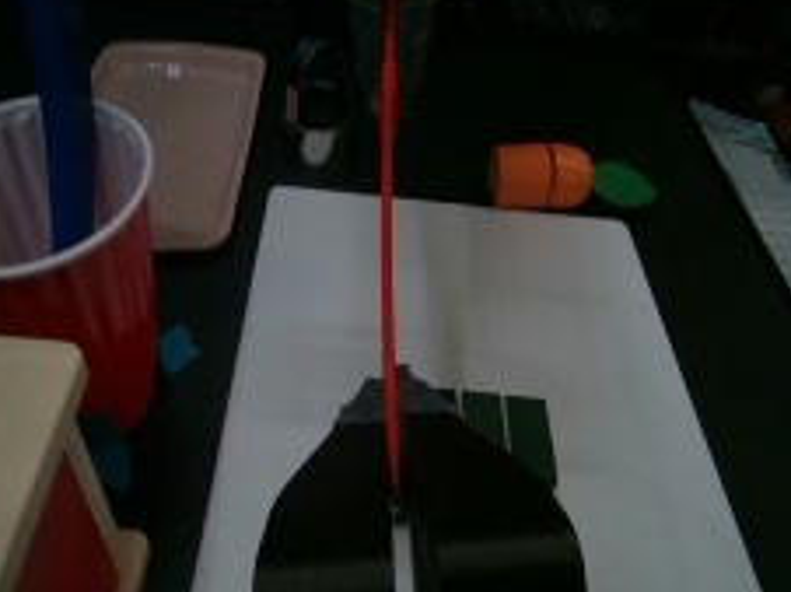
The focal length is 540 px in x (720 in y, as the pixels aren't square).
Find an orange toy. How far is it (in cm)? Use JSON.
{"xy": [544, 173], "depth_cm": 41.0}
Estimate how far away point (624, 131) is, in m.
0.51
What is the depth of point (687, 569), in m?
0.26
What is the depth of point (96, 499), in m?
0.21
